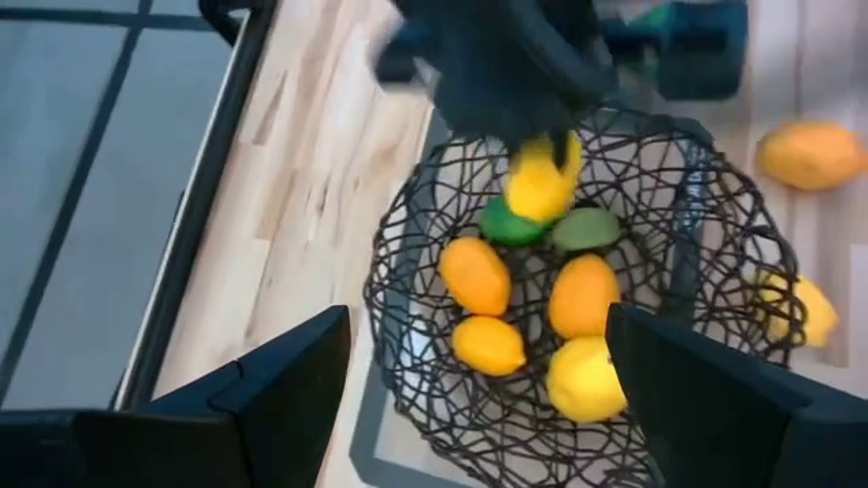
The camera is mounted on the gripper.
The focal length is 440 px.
Q1. Is 530 millimetres of forward travel too little to carry the fingertips to the point where they line up with the orange-yellow fruit at pixel (475, 273)?
A1. no

Q2. Moving left or right — which one takes the gripper toward the lemon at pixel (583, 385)?
A2. right

Q3. On screen, is the lemon positioned down or up compared with the orange-yellow fruit at pixel (475, 273)?
A3. down

Q4. Would the gripper's fingertips need to travel more than 180 millimetres in a straight line to reach the yellow fruit at pixel (486, 339)?
A4. yes

